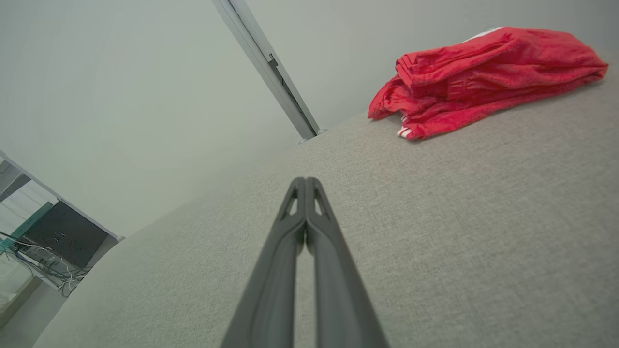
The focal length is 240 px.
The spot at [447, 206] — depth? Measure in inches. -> 7.6in
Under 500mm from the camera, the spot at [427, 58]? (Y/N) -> Y
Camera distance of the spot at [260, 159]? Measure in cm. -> 81.0cm
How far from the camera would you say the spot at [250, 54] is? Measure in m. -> 0.630m
